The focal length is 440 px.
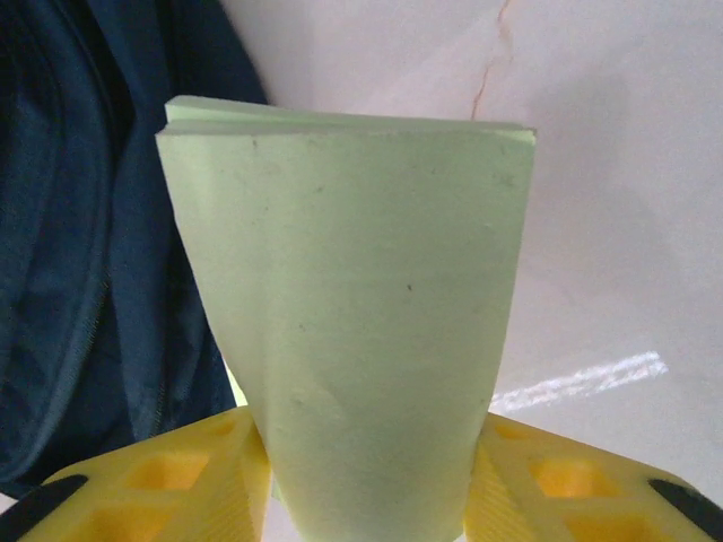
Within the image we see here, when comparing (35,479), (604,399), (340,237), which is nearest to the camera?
(340,237)

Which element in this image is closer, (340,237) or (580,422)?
(340,237)

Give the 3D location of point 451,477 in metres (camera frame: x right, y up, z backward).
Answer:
(0.017, -0.038, -0.080)

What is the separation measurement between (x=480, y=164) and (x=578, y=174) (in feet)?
0.334

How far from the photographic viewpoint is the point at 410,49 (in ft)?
0.496

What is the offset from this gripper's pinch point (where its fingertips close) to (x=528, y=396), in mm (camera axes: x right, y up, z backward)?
(65, -16, -78)

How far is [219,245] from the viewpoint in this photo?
0.066 meters

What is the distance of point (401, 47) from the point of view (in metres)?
0.152

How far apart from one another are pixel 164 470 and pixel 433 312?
5.1 centimetres

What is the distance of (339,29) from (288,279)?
0.426 ft

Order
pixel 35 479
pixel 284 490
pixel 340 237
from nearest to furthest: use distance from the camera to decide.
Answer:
pixel 340 237
pixel 284 490
pixel 35 479

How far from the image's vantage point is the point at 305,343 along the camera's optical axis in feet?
0.220

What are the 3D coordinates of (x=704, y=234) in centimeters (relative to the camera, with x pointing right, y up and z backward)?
(10.6, 1.1, -13.3)

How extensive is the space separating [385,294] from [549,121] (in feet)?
0.357

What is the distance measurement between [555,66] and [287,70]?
0.316 feet

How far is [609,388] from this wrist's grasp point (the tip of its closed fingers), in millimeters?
110

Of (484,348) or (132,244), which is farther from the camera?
(132,244)

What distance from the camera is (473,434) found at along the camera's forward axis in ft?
0.257

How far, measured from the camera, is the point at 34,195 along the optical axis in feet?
0.476

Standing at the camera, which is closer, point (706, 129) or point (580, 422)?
point (706, 129)

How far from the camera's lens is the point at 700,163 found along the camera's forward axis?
129 mm

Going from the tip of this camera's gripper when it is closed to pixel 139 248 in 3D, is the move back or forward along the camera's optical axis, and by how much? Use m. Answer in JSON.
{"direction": "forward", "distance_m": 0.051}

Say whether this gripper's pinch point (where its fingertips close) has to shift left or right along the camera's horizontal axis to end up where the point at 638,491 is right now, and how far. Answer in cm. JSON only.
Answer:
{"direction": "right", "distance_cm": 3.7}

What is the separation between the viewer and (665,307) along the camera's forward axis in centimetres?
14.3

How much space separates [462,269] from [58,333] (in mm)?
164

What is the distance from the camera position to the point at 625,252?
0.471 ft

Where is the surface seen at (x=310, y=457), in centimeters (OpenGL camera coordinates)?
(-0.8, -3.3, -7.6)
